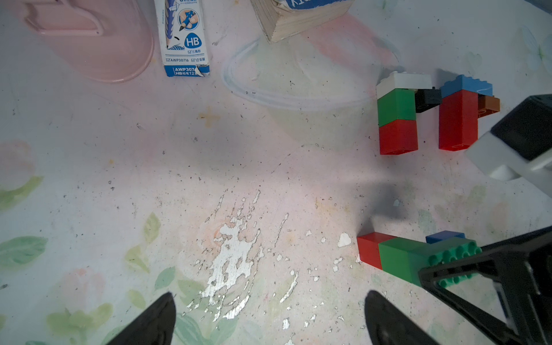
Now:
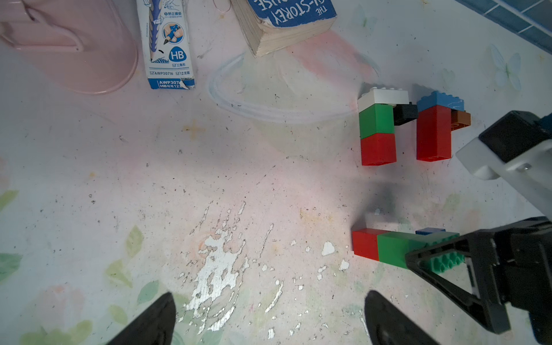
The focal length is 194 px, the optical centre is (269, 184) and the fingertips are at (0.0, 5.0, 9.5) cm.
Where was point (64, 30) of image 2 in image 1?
[86, 13]
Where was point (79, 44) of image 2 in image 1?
[99, 27]
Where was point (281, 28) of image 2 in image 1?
[298, 10]
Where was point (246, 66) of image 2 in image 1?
[260, 52]
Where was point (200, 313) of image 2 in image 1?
[216, 301]
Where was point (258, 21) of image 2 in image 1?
[274, 4]
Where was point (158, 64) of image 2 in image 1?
[174, 51]
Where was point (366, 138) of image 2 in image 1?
[386, 125]
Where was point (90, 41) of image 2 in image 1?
[109, 25]
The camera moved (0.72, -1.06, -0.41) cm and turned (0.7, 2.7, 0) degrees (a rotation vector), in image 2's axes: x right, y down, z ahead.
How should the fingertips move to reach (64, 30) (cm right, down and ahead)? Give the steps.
In image 1: (86, 13)
Lens distortion: small
With the camera's turn undone = (86, 13) rotated by (-0.7, -2.7, 0) degrees = (70, 9)
Disparity in y = 9 - 30 = -21 px
Pixels from centre = 9 - 184 = -175 px
Depth = (focal length * move down - pixels from centre * move ahead) / disparity = (194 * (-1.06) - (-175) * (-0.41)) / (-21) = (-205.64 - 71.75) / (-21) = -277.39 / (-21) = 13.2 cm
Right of the camera ~ -13.9 cm
Down from the camera ~ -9.8 cm
From the fingertips = (right, down, depth) - fingertips = (-13.9, -9.8, 13.2) - (0.0, 5.0, 9.5) = (-13.9, -14.8, 3.7) cm
If I closed now, would that point be between the fingertips? no
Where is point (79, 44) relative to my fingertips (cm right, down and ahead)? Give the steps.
In image 1: (99, 27)
Lens distortion: small
With the camera's turn undone = (99, 27) rotated by (-0.7, -2.7, 0) degrees = (84, 24)
Disparity in y = 24 - 44 = -20 px
Pixels from centre = 24 - 184 = -160 px
Depth = (focal length * move down - pixels from centre * move ahead) / disparity = (194 * (-1.06) - (-160) * (-0.41)) / (-20) = (-205.64 - 65.6) / (-20) = -271.24 / (-20) = 13.6 cm
Right of the camera ~ -13.3 cm
Down from the camera ~ -9.3 cm
From the fingertips = (right, down, depth) - fingertips = (-13.3, -9.3, 13.6) - (0.0, 5.0, 9.5) = (-13.3, -14.3, 4.1) cm
If I closed now, would that point be between the fingertips? no
